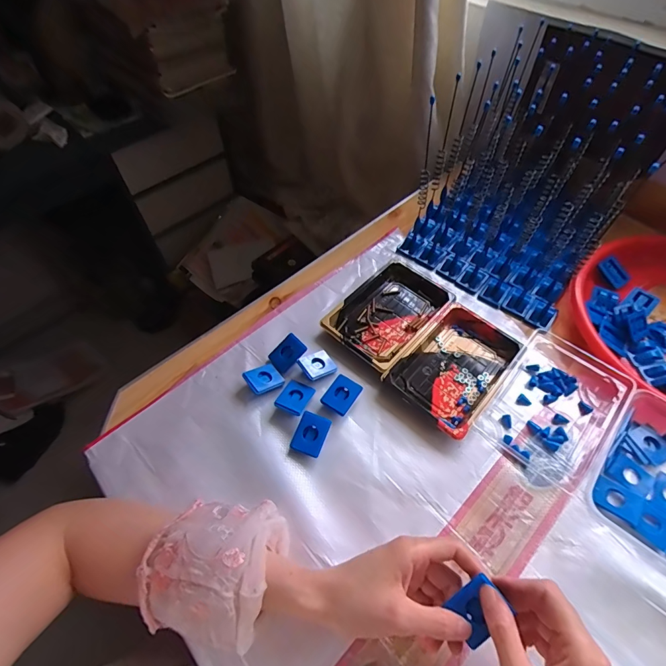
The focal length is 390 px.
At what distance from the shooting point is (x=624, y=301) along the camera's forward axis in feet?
1.743

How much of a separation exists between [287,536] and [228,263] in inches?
35.45

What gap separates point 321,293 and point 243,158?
84.1 centimetres

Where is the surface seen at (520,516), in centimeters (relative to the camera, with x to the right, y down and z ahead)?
(19.3, 18.8, 39.5)

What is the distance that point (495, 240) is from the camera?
603 millimetres

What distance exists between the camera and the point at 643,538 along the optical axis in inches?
15.14

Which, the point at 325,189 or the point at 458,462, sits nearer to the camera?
the point at 458,462

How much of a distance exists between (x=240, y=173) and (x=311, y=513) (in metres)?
1.130

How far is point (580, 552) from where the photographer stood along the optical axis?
0.378m

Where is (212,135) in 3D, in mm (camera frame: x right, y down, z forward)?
(-340, -556, 1087)

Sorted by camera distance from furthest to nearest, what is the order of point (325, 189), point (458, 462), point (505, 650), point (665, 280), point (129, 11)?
point (325, 189)
point (129, 11)
point (665, 280)
point (458, 462)
point (505, 650)

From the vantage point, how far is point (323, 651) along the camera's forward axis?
0.338 m

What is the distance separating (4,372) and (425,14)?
5.044 feet

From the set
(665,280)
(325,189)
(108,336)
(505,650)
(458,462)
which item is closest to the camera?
(505,650)

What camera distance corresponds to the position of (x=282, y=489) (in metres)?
0.413

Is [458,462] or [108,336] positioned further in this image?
[108,336]

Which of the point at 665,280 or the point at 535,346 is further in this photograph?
the point at 665,280

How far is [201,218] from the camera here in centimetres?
125.0

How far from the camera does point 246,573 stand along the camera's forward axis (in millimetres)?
303

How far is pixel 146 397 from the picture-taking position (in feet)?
1.551

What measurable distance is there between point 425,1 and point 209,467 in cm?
72.2

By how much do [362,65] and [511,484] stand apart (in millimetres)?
811

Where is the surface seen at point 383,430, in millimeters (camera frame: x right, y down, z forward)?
(59, 114, 451)
